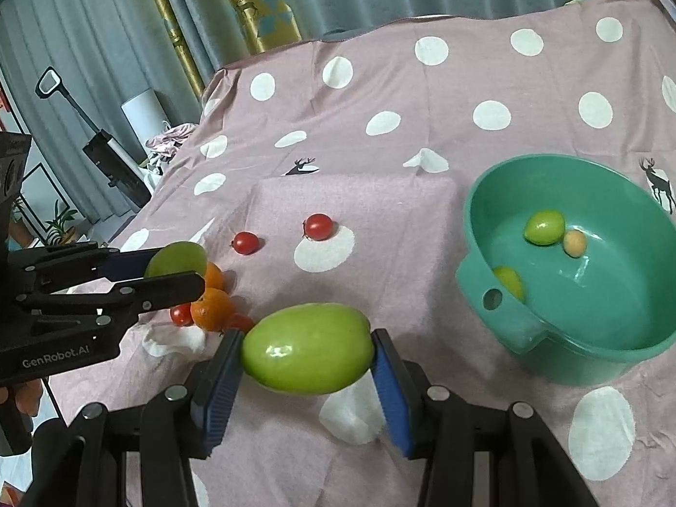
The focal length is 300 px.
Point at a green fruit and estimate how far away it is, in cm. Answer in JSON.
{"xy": [312, 347], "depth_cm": 9.7}
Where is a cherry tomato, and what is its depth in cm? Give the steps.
Position in the image: (320, 225)
Edge pixels: (303, 227), (334, 227)
Size in pixels = 334 - 303 = 31 px
True size ~ 3.4 cm
Distance = focal length * true size / size in pixels = 300 * 3.4 / 31 = 32.9 cm
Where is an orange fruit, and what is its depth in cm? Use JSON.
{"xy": [212, 310], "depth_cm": 26.8}
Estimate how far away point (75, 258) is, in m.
0.14
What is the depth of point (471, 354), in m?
0.18
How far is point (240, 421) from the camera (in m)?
0.18
